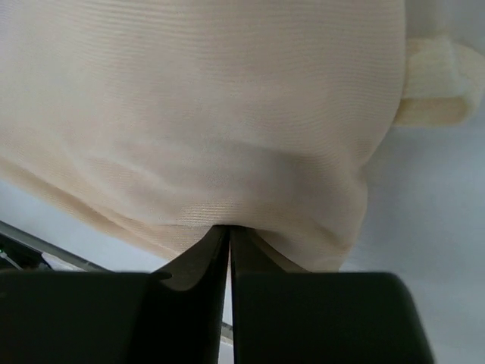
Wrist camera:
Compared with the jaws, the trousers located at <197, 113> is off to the left.
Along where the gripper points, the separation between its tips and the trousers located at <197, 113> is 1 centimetre.
